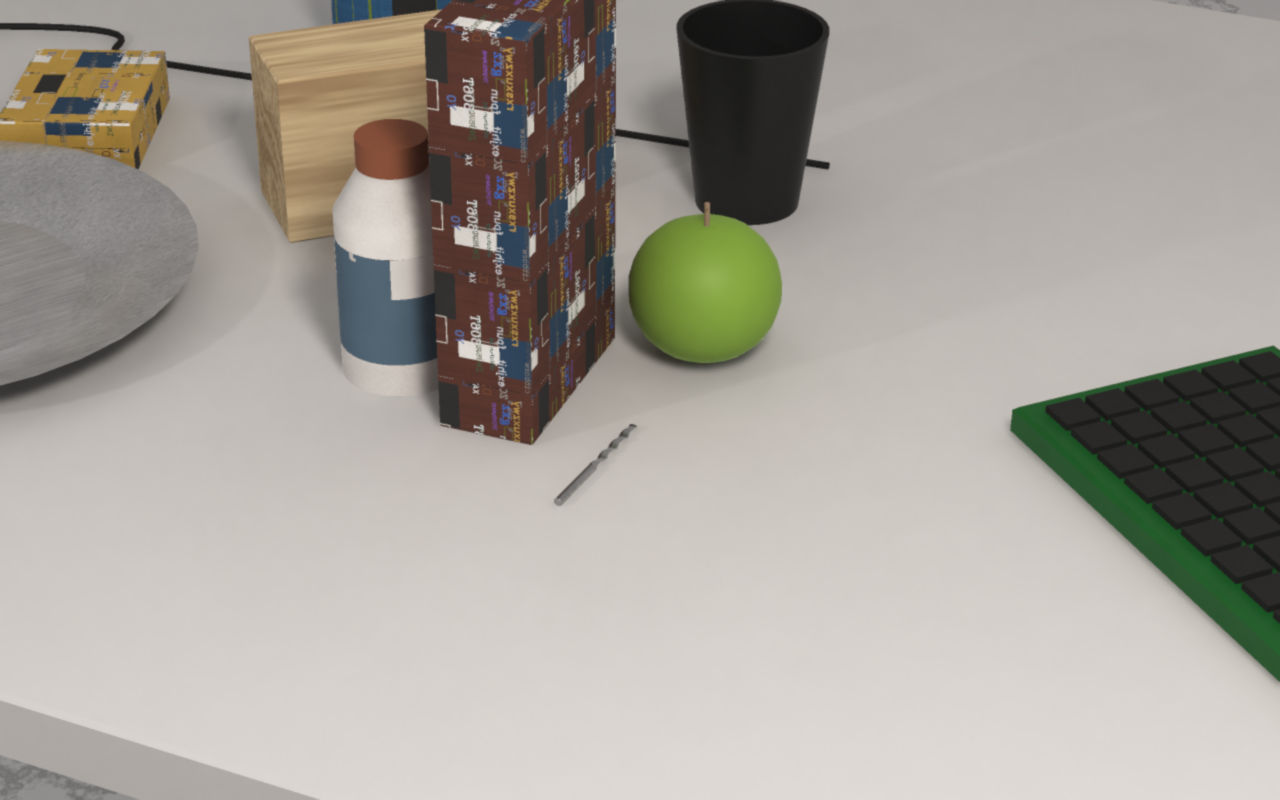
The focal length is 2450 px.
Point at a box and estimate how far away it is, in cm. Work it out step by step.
Position in the image: (89, 102)
Opposite edges: (18, 82), (163, 112)
Size in the image = √((163 − 18)² + (112 − 82)²) = 148 px
Physical size ≈ 7.2 cm
Depth = focal length × physical size / size in the image = 2450 × 7.2 / 148 = 119.2 cm
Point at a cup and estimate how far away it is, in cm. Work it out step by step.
Position in the image: (750, 103)
Opposite edges: (684, 98), (813, 121)
Size in the image = √((813 − 684)² + (121 − 98)²) = 131 px
Physical size ≈ 6.1 cm
Depth = focal length × physical size / size in the image = 2450 × 6.1 / 131 = 114.1 cm
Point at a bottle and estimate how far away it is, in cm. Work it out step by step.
Position in the image: (387, 262)
Opposite edges: (378, 120), (389, 395)
Size in the image = √((389 − 378)² + (395 − 120)²) = 275 px
Physical size ≈ 11.5 cm
Depth = focal length × physical size / size in the image = 2450 × 11.5 / 275 = 102.5 cm
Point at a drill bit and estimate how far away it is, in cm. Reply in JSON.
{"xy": [591, 467], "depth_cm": 97.6}
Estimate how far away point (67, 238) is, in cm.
113.5
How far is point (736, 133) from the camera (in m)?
1.132
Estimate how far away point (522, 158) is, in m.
0.928
